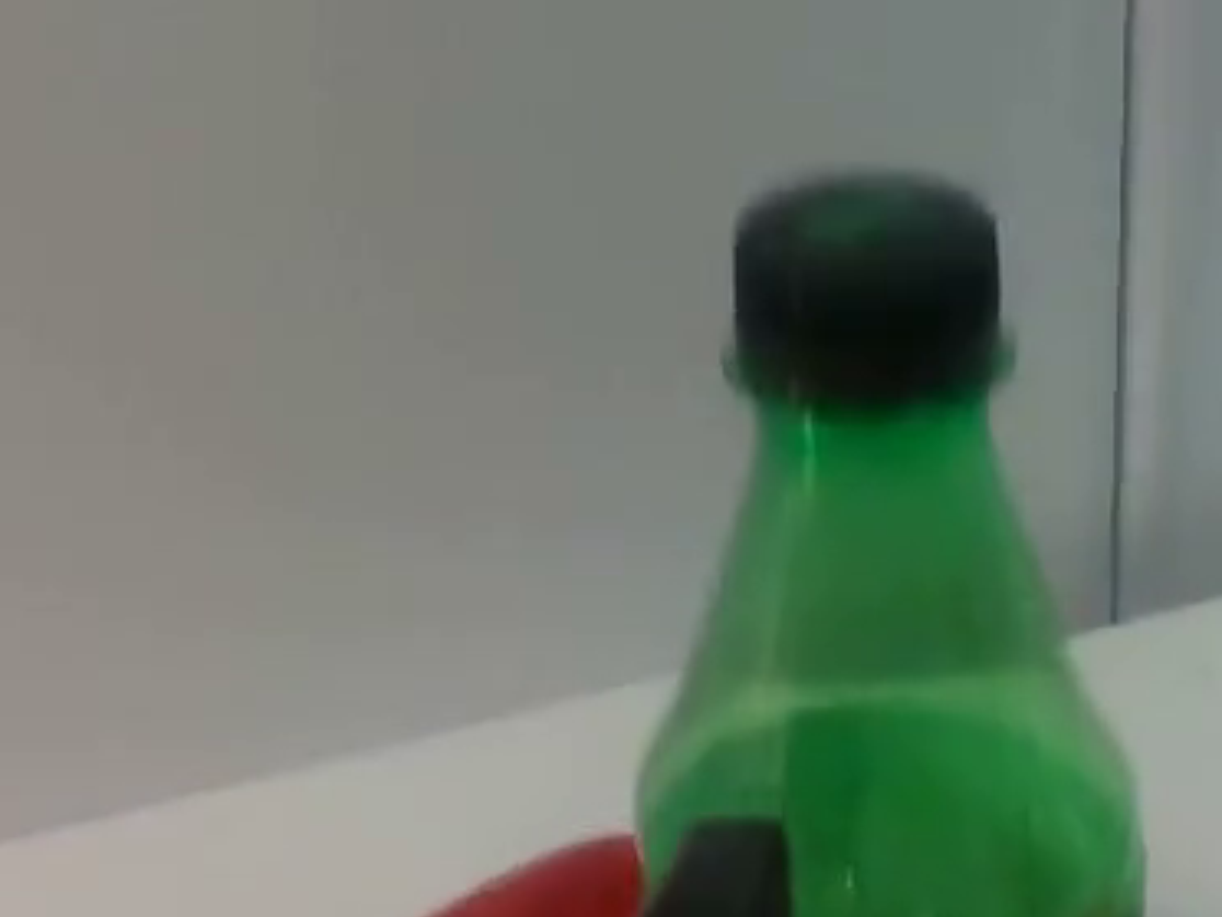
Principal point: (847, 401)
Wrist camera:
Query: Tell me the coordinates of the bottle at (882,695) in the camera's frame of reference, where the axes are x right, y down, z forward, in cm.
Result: (0.4, 3.5, 23.8)
